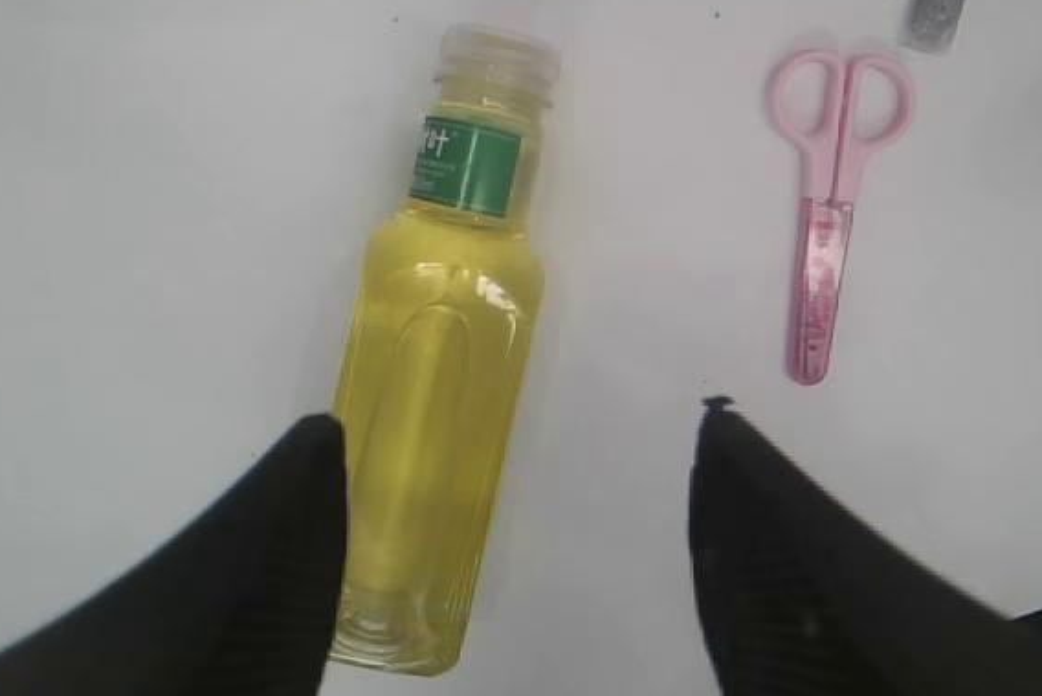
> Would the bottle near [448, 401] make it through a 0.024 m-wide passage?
nope
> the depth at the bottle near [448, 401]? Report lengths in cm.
Depth: 28.2 cm.
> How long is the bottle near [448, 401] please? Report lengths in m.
0.206 m end to end.
